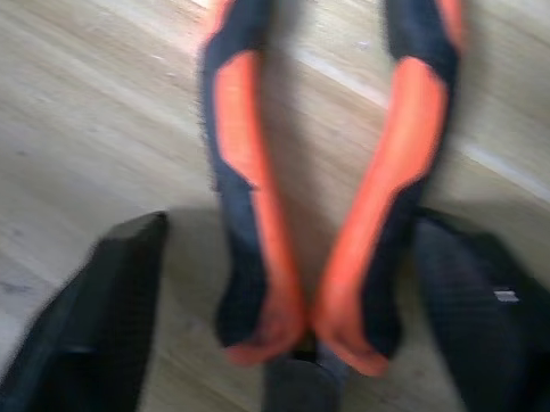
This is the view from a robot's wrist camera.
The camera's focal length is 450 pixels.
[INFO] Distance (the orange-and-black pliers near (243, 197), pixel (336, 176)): 2.8 cm
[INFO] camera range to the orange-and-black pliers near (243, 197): 9.3 cm
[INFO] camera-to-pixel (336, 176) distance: 11.0 cm
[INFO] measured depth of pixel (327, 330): 9.3 cm
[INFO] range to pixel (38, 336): 6.5 cm
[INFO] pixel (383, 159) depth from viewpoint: 9.6 cm
